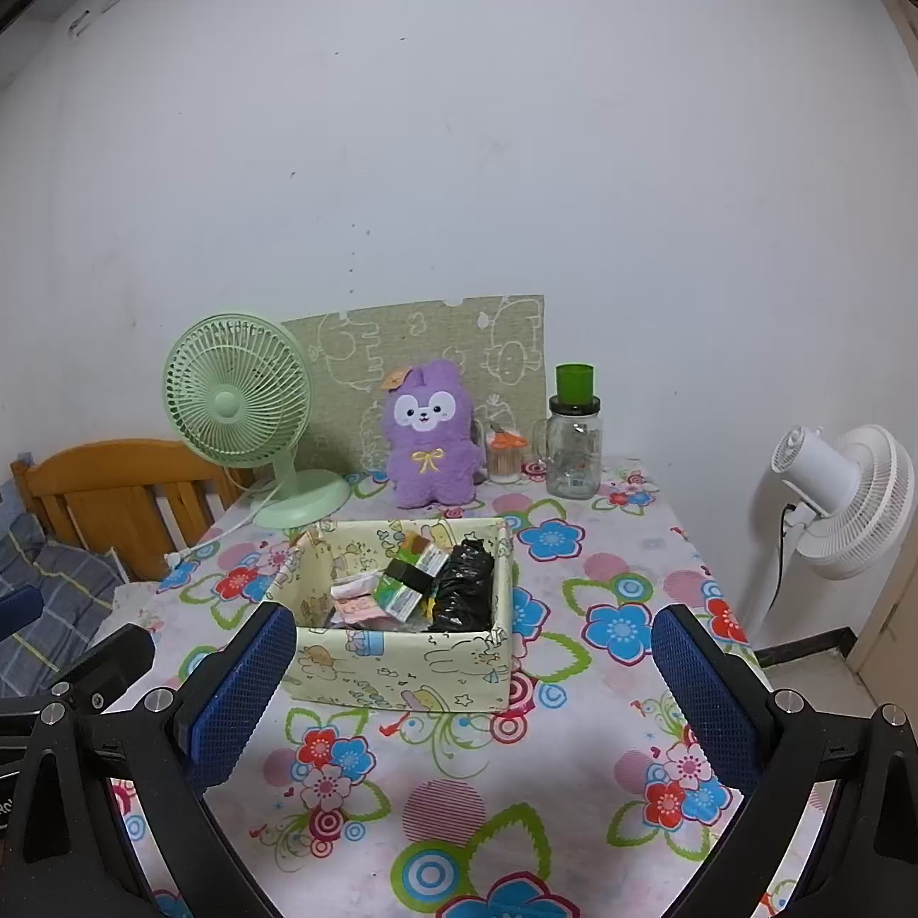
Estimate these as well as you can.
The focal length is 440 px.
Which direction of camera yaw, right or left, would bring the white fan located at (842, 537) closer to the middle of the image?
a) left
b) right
b
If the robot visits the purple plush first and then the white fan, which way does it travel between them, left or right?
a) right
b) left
a
